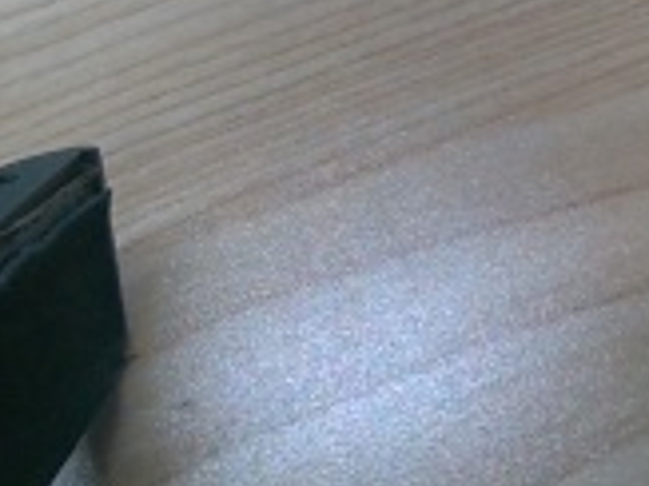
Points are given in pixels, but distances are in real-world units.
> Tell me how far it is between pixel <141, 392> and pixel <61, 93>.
About 41 millimetres.
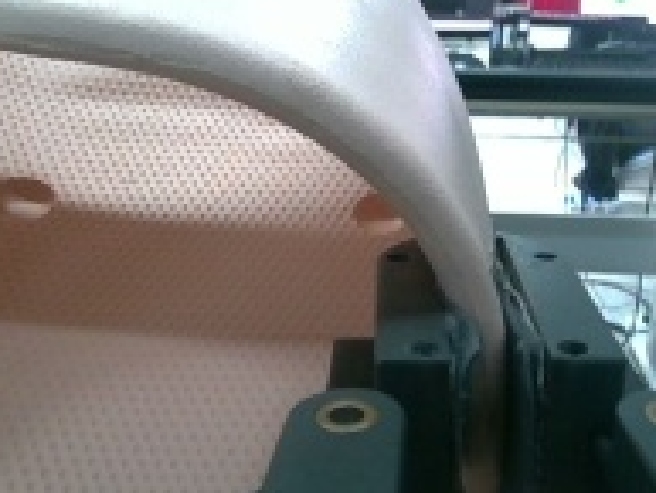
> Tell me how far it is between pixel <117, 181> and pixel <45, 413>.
About 58 millimetres.
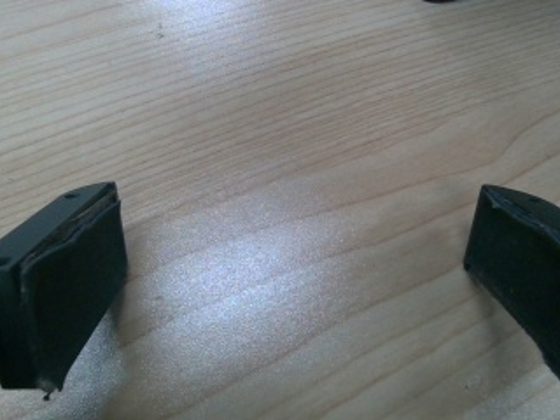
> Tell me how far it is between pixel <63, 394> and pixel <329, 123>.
About 99 millimetres.
